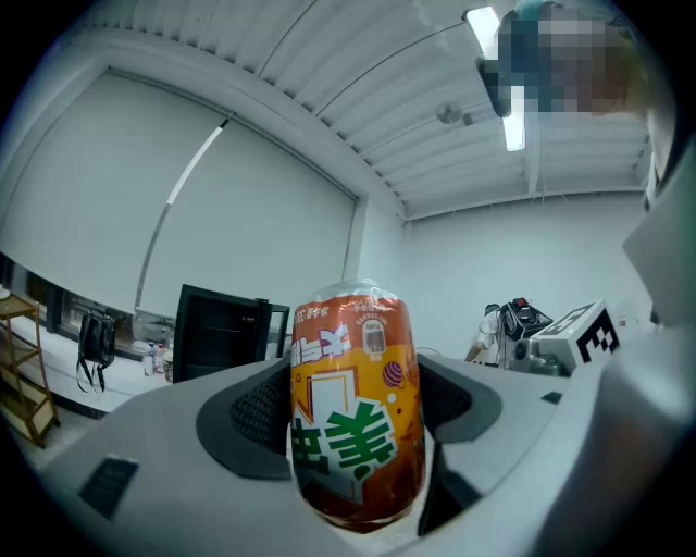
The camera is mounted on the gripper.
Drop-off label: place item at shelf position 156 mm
Prompt: How far from the camera would you say the point at column 373, row 222 is in meters?
Response: 2.02m

Prompt: Between the point at column 221, row 223 and the can at pixel column 357, row 419, what's closest to the camera?
Response: the can at pixel column 357, row 419

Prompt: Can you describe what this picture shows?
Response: A gripper holds a brightly printed drink can in a white room with large pale blinds, a black bag hanging at the left, and a black-and-white marker on a box at the right.

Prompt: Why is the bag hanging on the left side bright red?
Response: The bag hanging on the left is black, not red.

Prompt: Are the camera and the point at column 211, row 322 more than 1m apart? Answer yes or no.
Response: no

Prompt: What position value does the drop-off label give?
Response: The label gives a shelf position of 156 mm.

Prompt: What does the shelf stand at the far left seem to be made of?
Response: It seems to be made of wood.

Prompt: depth from camera for the point at column 308, row 168
Measure in meters.
Response: 1.57m

